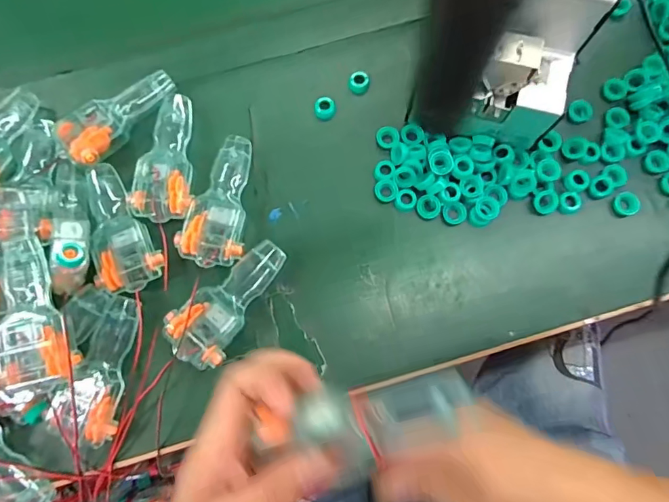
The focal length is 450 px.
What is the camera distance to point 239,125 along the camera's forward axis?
18.15 inches

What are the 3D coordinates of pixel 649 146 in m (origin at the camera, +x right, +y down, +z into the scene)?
(0.312, -0.104, 0.446)

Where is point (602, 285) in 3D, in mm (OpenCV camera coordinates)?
(251, 33, 422)

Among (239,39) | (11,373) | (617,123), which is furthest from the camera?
(239,39)

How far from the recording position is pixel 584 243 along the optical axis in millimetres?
429

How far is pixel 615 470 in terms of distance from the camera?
0.309m

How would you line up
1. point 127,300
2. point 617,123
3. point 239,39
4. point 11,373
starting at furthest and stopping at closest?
1. point 239,39
2. point 617,123
3. point 127,300
4. point 11,373

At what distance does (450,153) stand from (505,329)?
173mm

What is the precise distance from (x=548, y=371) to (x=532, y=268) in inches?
8.76

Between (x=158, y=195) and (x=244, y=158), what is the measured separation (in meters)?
0.087

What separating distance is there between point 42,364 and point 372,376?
0.891 ft

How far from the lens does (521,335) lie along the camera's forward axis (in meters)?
0.407

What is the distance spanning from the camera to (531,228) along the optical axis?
43.0 cm

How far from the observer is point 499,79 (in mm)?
371

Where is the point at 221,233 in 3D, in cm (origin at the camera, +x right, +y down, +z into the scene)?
(-10.3, -1.6, 40.9)

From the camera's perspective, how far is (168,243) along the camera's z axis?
0.423m

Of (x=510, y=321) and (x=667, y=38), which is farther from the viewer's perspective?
(x=667, y=38)

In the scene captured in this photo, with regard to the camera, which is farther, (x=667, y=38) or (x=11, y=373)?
(x=667, y=38)

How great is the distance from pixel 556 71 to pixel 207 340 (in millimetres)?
374

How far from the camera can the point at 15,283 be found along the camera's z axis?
370mm

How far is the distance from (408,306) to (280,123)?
226mm

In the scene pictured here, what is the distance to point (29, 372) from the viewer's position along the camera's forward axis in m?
0.356

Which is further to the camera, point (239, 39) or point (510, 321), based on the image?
point (239, 39)
